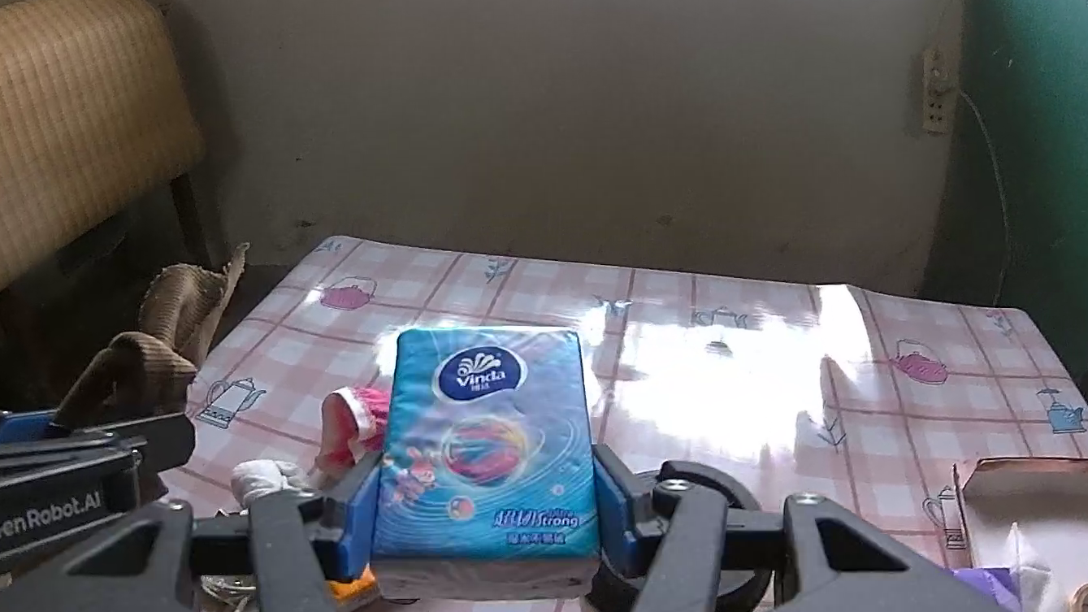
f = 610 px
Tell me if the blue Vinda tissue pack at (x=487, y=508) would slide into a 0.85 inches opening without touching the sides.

no

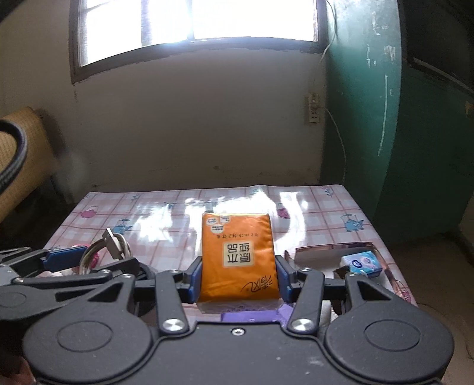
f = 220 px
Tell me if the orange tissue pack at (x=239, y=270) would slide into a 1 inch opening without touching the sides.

no

